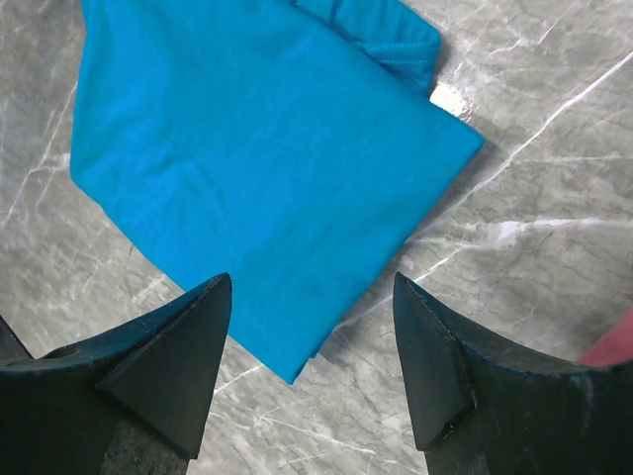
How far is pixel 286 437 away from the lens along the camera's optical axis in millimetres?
292

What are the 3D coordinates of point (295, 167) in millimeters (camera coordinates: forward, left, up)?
(225, 17, 39)

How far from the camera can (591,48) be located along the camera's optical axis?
16.9 centimetres

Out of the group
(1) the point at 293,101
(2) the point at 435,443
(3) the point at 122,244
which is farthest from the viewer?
(3) the point at 122,244

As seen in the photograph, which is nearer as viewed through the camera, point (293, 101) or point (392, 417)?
point (293, 101)

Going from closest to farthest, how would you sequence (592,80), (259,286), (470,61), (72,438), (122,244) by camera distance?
1. (72,438)
2. (592,80)
3. (470,61)
4. (259,286)
5. (122,244)

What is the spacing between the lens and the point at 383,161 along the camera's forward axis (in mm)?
202

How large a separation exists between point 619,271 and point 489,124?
0.092 meters

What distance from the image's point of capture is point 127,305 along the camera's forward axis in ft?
1.174

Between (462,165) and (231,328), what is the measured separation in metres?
0.167

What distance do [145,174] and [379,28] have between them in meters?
0.184

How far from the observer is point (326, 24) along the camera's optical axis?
20.8cm

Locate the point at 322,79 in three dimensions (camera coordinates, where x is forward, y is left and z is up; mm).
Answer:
(206, 1, 82)

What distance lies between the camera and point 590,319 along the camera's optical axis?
186 mm

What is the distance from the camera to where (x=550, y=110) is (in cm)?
18.0

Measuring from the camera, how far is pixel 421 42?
191 mm

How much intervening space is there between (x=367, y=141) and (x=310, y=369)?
161mm

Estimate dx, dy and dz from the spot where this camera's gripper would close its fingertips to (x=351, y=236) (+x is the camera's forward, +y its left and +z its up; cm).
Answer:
(6.9, -2.1, 1.8)

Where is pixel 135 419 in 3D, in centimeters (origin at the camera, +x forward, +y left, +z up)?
(7.5, 3.7, -3.6)

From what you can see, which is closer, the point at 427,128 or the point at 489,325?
the point at 427,128

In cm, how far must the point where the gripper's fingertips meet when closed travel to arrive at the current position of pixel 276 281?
9.0

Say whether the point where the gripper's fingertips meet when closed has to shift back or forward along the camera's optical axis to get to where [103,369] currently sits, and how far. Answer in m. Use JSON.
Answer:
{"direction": "back", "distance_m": 0.084}

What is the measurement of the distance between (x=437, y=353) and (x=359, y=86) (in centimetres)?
14.9

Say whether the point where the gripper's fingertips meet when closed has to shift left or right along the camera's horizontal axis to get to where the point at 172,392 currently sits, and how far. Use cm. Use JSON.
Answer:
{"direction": "left", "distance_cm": 3.1}

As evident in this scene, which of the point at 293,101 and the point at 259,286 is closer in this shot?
the point at 293,101

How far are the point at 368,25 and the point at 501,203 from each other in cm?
11.6

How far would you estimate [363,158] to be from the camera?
207 millimetres
